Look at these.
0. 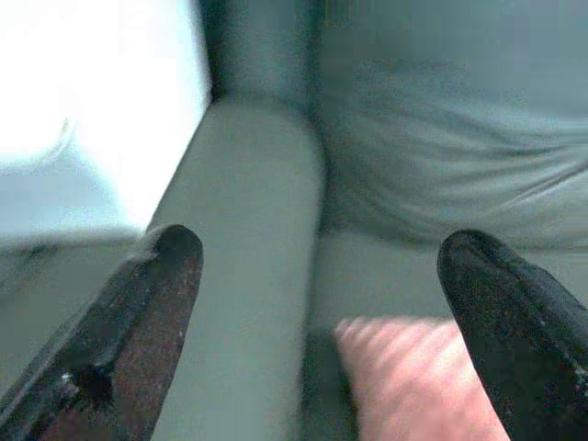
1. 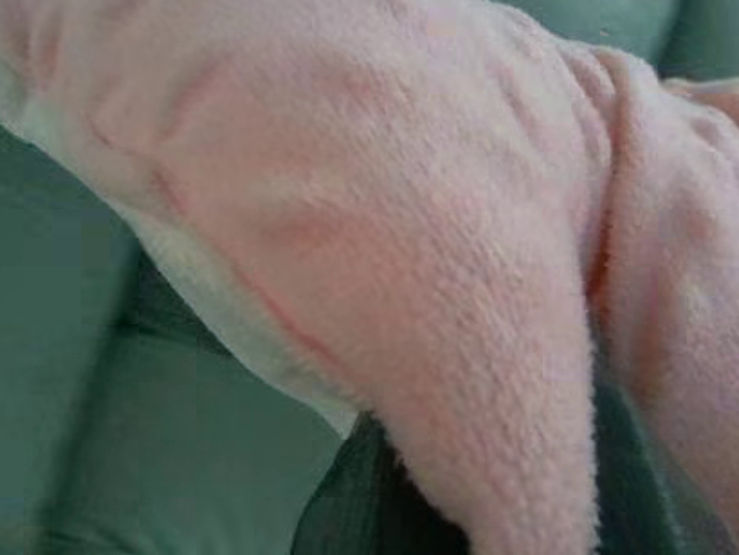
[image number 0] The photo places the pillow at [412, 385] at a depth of 282 millimetres.
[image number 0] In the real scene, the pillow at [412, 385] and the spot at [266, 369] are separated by 113 millimetres, point to point.
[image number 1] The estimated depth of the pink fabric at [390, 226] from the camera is 66 millimetres.
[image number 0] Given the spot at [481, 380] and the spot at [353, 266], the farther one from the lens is the spot at [353, 266].
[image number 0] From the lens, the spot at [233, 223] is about 357 millimetres away.
